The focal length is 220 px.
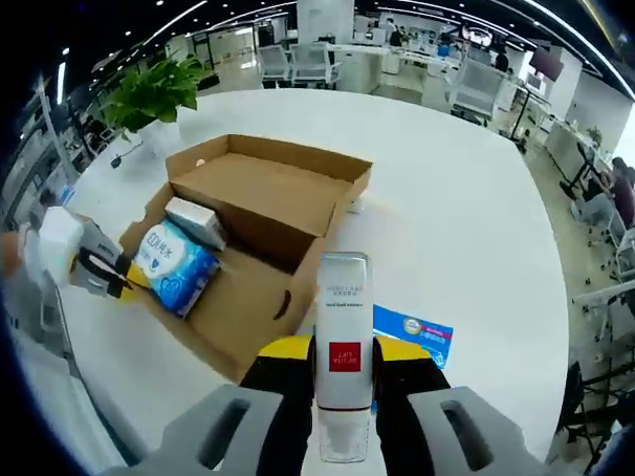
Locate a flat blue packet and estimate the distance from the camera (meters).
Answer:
(413,329), 0.178 meters

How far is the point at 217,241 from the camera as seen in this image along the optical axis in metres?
0.302

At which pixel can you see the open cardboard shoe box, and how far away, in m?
(260, 193), 0.275 m

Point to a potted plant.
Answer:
[153, 90]

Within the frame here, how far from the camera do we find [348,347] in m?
0.096

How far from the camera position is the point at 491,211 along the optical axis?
0.336 meters

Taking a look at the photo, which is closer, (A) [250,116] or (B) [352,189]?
(B) [352,189]

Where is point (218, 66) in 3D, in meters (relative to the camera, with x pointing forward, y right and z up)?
(3.877, -2.592, 4.240)

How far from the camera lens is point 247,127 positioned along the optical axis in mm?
584

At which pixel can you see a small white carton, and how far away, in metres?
[195, 218], 0.278 metres

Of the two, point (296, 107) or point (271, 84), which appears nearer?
point (296, 107)

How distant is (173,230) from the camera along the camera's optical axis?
290mm

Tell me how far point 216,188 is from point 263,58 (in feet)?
10.635

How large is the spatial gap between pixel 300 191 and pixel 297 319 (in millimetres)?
165

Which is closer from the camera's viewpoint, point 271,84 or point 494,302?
point 494,302

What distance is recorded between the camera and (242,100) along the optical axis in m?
0.791

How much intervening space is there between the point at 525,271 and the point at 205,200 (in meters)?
0.528

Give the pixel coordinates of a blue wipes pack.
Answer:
(172, 268)

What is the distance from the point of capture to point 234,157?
38.3 centimetres

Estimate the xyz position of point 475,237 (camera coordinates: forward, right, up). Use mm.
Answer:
(304, 264, 1)

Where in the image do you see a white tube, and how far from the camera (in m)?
(344, 298), 0.104 m

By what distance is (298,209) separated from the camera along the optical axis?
252 millimetres

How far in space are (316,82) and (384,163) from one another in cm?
249.7
